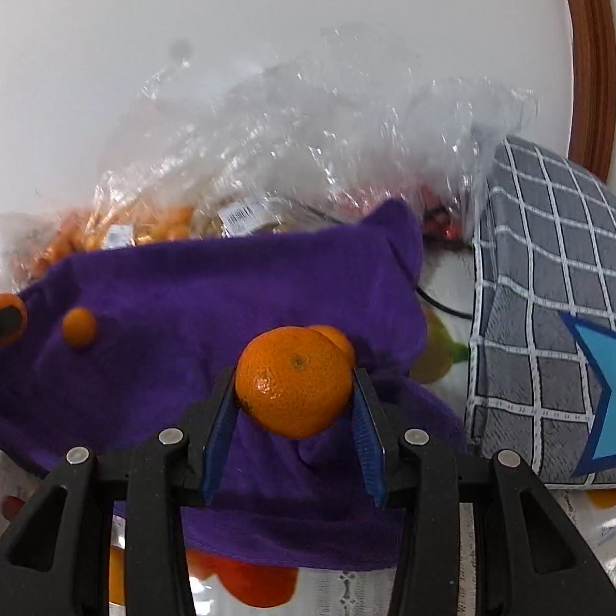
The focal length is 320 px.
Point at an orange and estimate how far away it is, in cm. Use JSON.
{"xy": [294, 383], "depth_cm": 10.0}
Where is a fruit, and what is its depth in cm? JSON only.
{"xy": [78, 327], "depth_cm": 21.3}
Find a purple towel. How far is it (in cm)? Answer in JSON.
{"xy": [179, 311], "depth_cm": 24.7}
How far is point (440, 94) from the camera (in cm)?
17.9
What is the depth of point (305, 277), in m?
0.247
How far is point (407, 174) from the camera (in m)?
0.232
